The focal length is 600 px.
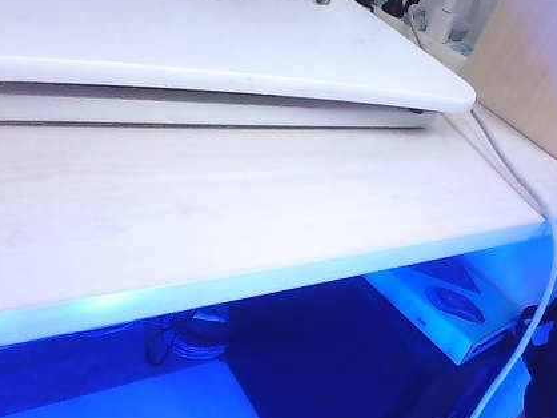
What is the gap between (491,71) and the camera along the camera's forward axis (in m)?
0.81

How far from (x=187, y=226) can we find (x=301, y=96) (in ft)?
0.61

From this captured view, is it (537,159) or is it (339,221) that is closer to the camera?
(339,221)

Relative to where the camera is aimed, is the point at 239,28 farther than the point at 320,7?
No

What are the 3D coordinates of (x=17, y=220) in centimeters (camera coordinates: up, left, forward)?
(-0.7, 14.5, 35.3)

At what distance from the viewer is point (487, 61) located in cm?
80.9

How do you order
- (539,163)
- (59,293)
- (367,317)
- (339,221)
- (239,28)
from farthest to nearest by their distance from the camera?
(367,317)
(539,163)
(239,28)
(339,221)
(59,293)

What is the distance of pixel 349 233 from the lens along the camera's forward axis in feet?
1.48

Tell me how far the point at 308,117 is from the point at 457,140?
0.21 metres

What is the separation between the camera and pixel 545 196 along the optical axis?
629 mm

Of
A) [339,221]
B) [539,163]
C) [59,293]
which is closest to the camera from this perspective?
[59,293]

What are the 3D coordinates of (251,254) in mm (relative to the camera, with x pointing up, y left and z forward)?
(-30, 18, 393)

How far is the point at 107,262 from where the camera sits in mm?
347

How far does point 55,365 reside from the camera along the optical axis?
1.07 meters

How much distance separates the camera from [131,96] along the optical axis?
45.2 centimetres

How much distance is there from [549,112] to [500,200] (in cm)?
22.4

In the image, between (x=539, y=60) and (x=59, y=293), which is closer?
(x=59, y=293)

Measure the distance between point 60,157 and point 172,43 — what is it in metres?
0.13

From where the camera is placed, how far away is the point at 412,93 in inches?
23.04

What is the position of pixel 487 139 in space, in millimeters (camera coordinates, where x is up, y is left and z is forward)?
(85, -251, 715)

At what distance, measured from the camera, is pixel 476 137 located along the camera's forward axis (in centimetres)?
70.7

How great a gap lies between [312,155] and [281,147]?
29mm

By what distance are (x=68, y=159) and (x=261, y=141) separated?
6.53 inches
